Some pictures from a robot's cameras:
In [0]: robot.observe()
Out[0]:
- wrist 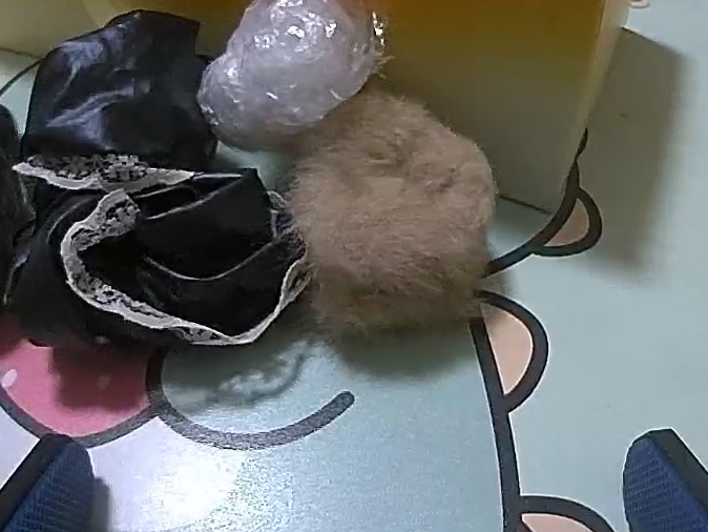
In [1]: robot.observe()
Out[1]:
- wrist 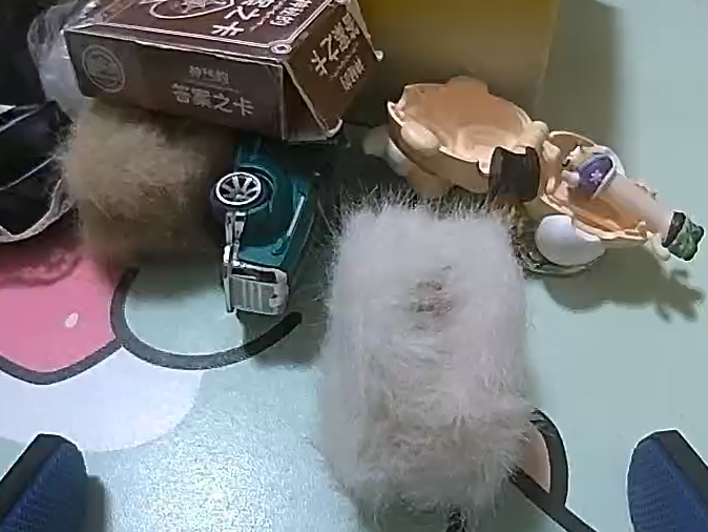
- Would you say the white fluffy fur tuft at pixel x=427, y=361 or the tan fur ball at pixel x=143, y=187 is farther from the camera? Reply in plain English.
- Of the two, the white fluffy fur tuft at pixel x=427, y=361 and the tan fur ball at pixel x=143, y=187, the farther is the tan fur ball.
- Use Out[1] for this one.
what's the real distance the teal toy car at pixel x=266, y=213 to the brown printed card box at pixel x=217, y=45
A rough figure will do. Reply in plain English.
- The distance from the teal toy car at pixel x=266, y=213 to the brown printed card box at pixel x=217, y=45 is 0.04 m.
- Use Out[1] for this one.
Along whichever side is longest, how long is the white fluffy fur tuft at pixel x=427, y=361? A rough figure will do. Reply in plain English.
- Judging from the image, the white fluffy fur tuft at pixel x=427, y=361 is about 0.05 m long.
